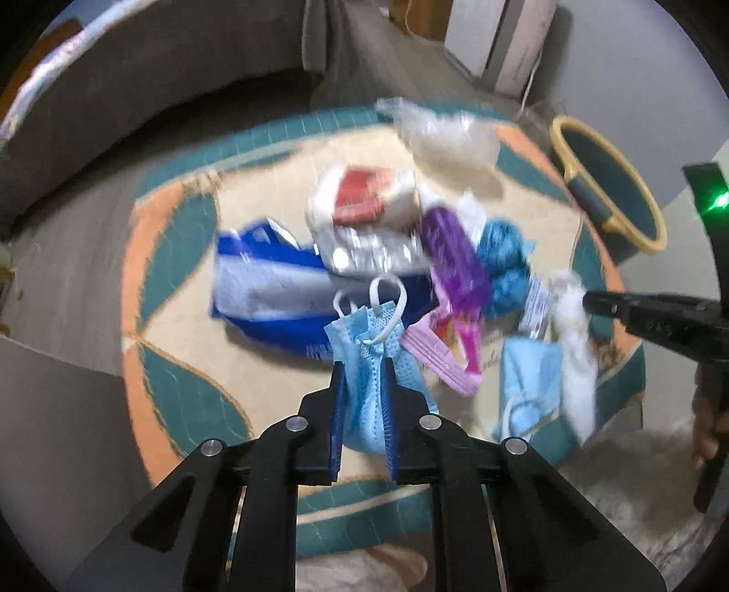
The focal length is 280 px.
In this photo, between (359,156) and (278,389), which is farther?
(359,156)

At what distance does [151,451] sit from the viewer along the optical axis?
0.492 ft

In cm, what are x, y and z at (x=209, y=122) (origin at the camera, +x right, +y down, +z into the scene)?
(-47.4, -54.1, 62.6)

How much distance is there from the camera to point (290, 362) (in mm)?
188

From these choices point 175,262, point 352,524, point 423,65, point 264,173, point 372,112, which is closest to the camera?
point 352,524

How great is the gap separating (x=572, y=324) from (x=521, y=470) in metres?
0.180

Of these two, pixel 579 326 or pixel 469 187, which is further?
pixel 469 187

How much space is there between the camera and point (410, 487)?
0.157 metres

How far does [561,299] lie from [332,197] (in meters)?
0.201

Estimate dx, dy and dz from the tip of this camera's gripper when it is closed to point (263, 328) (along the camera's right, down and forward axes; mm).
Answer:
(-63, -18, 33)

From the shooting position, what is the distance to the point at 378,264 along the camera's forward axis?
6.39 inches

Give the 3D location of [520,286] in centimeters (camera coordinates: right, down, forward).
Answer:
(11.2, -1.0, 18.1)

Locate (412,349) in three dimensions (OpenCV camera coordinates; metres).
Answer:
(0.022, 0.023, 0.128)

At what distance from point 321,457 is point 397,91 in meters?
0.960

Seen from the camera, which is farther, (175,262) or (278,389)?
(175,262)

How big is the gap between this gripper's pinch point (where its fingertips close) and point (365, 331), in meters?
0.020

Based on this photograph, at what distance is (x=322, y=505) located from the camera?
151 mm

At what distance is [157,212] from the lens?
22.2 cm

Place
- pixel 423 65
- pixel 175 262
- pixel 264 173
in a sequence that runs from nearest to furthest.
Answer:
pixel 175 262, pixel 264 173, pixel 423 65

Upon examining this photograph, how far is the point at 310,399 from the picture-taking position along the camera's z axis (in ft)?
0.301

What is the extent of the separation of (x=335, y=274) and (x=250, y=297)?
0.053 m

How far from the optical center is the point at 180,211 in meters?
0.227

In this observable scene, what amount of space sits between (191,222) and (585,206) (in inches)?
17.03

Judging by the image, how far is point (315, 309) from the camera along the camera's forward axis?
0.173 metres

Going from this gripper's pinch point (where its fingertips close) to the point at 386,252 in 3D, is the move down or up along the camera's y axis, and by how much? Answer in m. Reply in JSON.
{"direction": "up", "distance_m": 0.064}

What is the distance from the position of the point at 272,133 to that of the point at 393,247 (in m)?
0.213

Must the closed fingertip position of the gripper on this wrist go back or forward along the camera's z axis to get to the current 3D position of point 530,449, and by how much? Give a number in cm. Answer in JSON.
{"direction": "back", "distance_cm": 6.9}
